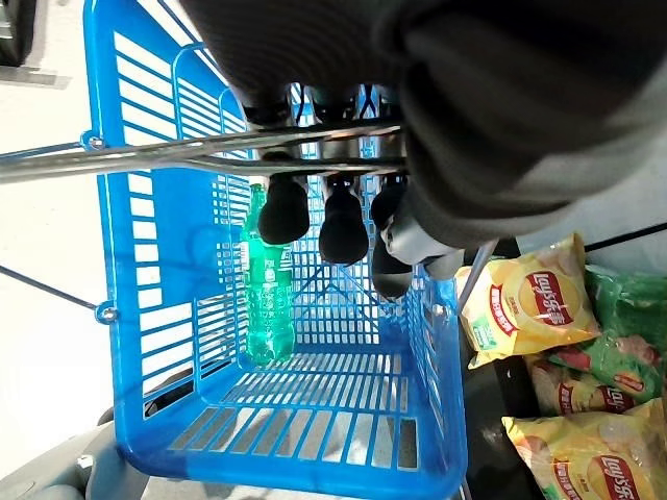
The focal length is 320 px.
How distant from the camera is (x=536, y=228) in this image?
0.075 m

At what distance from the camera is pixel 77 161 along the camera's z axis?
0.330 feet

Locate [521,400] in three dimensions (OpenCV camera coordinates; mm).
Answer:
(322, 235, 583)

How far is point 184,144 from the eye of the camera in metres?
0.100

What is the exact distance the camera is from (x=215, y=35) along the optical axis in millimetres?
65

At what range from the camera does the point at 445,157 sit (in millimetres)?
61

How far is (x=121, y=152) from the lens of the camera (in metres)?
0.102

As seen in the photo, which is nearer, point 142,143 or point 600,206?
point 142,143

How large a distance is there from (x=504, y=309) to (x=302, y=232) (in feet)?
1.547

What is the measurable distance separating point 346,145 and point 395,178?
34mm

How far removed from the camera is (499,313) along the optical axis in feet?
1.665

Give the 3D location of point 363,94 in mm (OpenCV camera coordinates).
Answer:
(11, -83, 155)

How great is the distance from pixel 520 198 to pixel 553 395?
0.623 metres

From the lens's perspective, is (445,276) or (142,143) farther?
(142,143)

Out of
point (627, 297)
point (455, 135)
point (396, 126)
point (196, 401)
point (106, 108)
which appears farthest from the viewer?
point (627, 297)

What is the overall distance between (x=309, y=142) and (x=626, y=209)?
632mm

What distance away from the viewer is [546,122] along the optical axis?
0.049m
